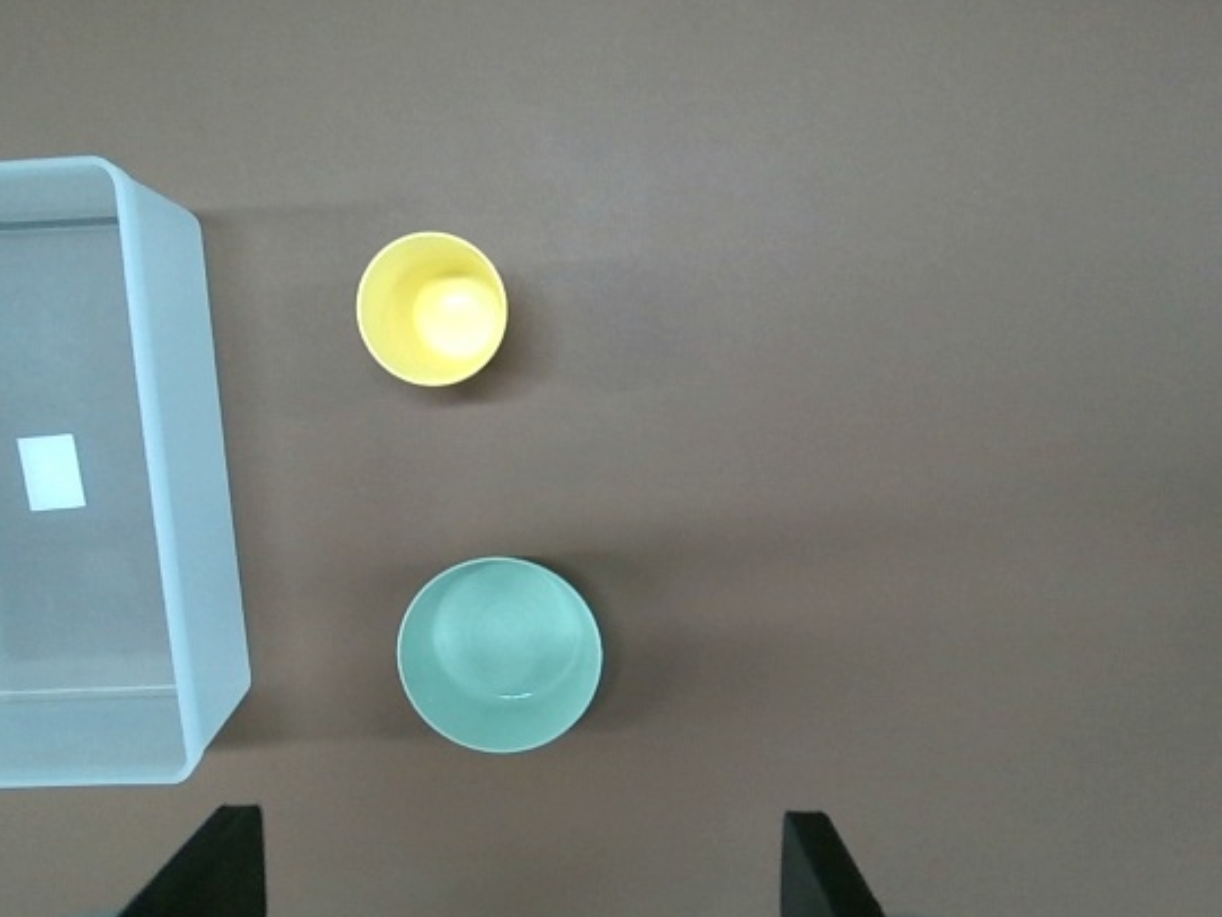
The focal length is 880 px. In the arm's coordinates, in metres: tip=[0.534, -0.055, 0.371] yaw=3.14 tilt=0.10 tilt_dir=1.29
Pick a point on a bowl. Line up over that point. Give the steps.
Bowl: pixel (498, 651)
Where the gripper would land: (583, 478)
Offset right in the image ≈ -0.057 m
Offset up in the image ≈ -0.111 m
Image right, in the arm's axes = (cos(yaw), sin(yaw)) = (cos(3.14), sin(3.14)) = (-1.000, 0.002)
Image up, in the arm's axes = (-sin(yaw), cos(yaw)) = (-0.002, -1.000)
Move = offset right × image right + offset up × image up = -0.057 × (-1.000, 0.002) + (-0.111) × (-0.002, -1.000) = (0.057, 0.111) m
Goal = tip + move = (0.534, -0.055) + (0.057, 0.111) = (0.591, 0.056) m
Distance to move = √(0.057² + 0.111²) = 0.125 m
Lined up before moving (within 0.02 m)? 0.125 ≥ 0.02, so no
